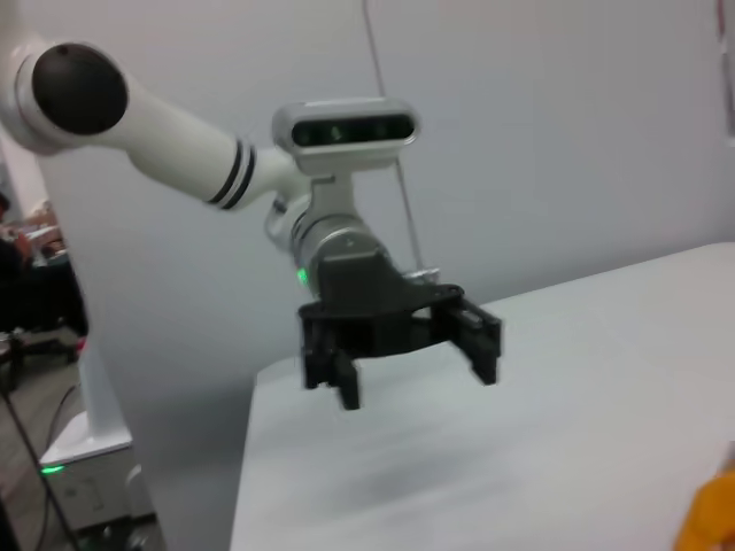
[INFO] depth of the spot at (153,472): 85.8 cm
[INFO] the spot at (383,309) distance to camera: 41.5 cm
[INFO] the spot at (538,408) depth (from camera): 58.7 cm
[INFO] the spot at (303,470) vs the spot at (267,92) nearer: The spot at (303,470)
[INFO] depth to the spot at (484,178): 86.7 cm
